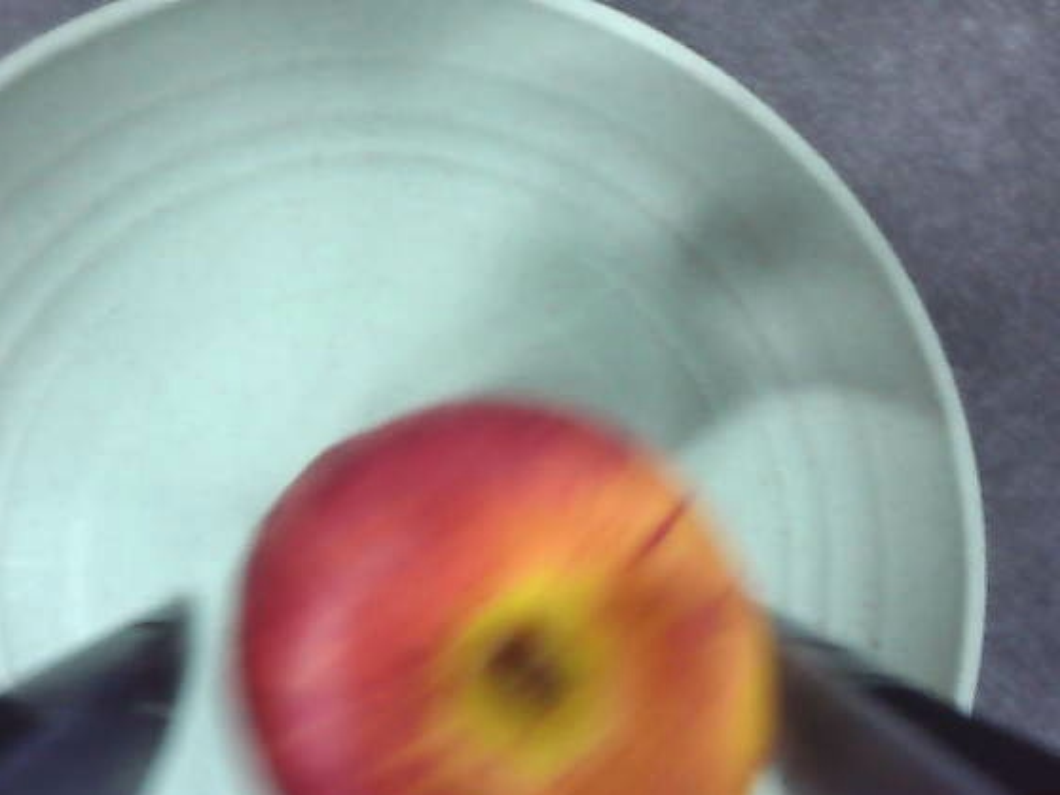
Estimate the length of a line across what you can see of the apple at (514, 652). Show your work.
Actual span ≈ 6.2 cm
Edge pixels: (240, 629), (773, 675)
Span in the image = √((773 − 240)² + (675 − 629)²) = 535 px
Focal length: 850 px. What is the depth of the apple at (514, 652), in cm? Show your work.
Depth = focal length × actual span / span in the image = 850 × 6.2 / 535 = 9.9 cm
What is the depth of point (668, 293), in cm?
16.3
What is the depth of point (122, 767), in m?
0.109
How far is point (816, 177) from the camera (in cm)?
14.0
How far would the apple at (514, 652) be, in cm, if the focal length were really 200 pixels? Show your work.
Depth = focal length × actual span / span in the image = 200 × 6.2 / 535 = 2.3 cm
